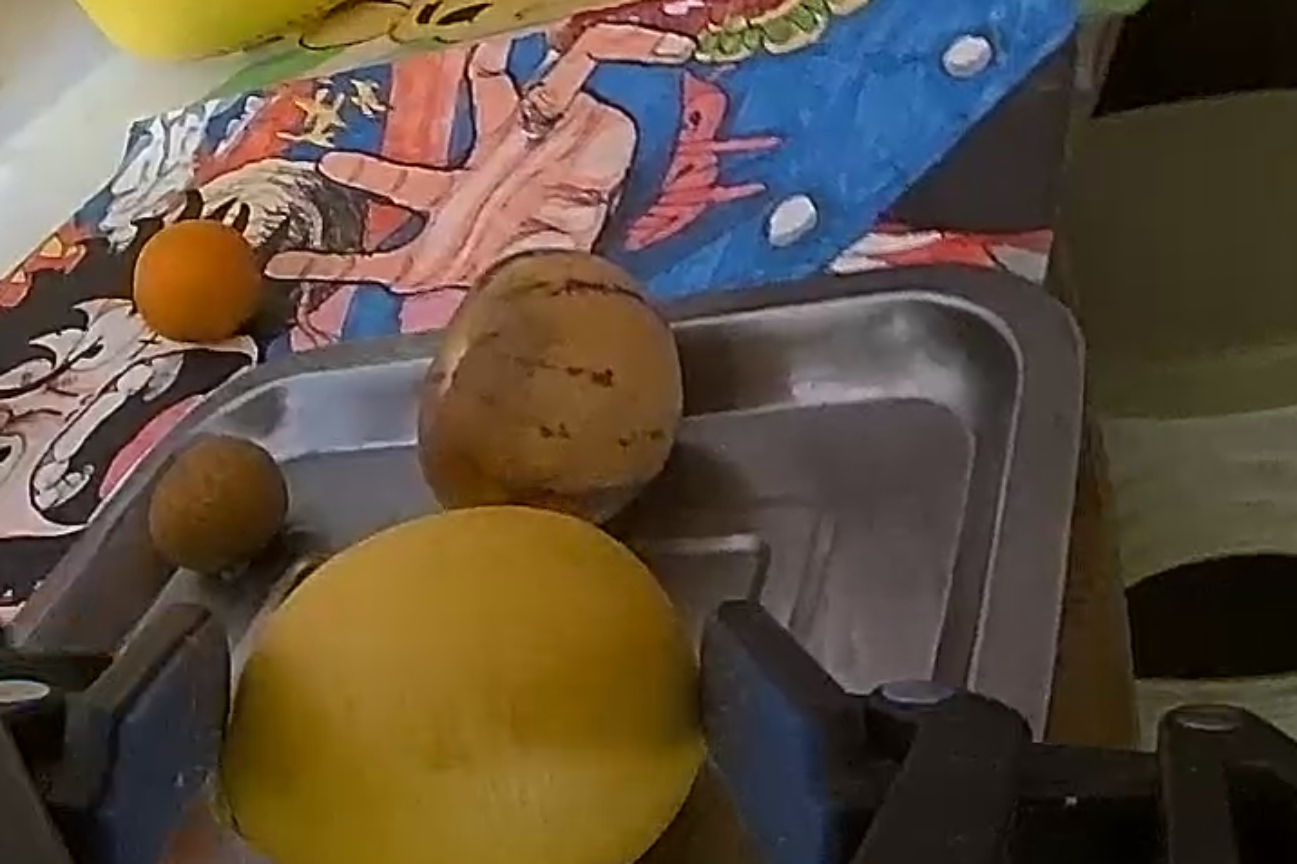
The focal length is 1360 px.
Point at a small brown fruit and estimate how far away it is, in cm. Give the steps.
Location: (220, 497)
Edge pixels: (147, 504), (287, 504)
Size in the image = 287 - 147 = 140 px
Physical size: about 2.9 cm
Distance = focal length * physical size / size in the image = 1360 * 2.9 / 140 = 28.2 cm
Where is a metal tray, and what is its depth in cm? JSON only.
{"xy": [874, 464], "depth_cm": 21.4}
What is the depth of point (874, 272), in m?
0.232
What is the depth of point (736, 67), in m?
0.312
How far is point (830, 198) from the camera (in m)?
0.271
